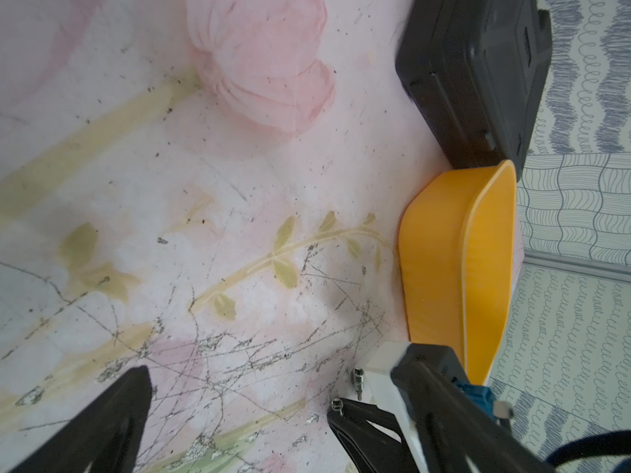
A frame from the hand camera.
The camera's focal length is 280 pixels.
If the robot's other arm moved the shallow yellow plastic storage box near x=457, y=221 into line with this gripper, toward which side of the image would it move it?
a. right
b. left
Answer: b.
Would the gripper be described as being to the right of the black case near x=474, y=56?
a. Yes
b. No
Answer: b.
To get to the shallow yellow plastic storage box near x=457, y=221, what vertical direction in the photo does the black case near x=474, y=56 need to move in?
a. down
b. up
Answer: a.
